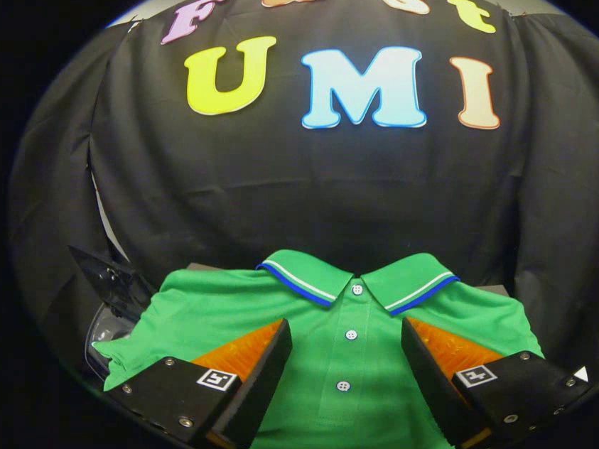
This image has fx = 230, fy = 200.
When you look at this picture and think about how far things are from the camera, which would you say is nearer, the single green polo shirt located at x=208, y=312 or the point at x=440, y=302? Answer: the point at x=440, y=302
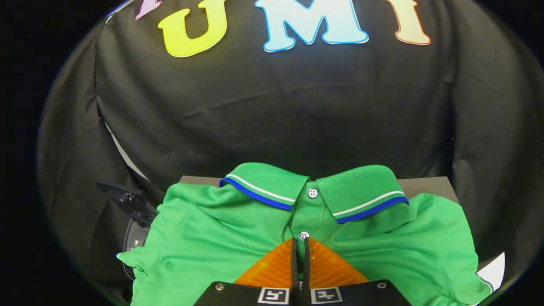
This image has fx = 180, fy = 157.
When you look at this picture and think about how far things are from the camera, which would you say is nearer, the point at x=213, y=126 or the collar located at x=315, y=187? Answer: the collar located at x=315, y=187
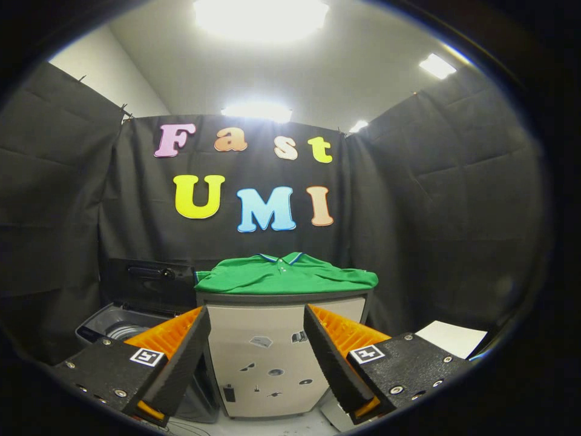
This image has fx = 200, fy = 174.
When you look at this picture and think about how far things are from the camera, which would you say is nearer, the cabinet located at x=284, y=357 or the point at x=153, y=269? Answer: the cabinet located at x=284, y=357
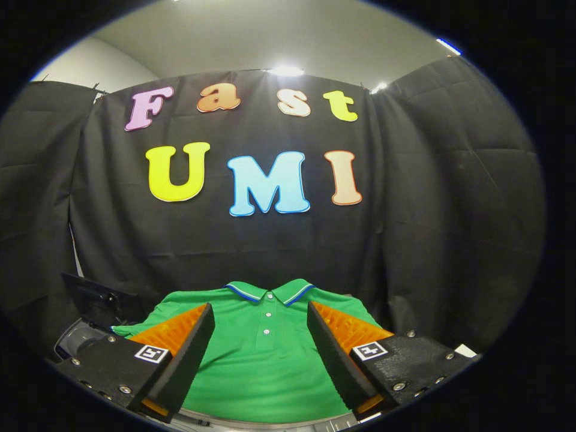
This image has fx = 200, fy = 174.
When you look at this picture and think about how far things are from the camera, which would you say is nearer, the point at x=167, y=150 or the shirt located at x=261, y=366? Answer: the shirt located at x=261, y=366
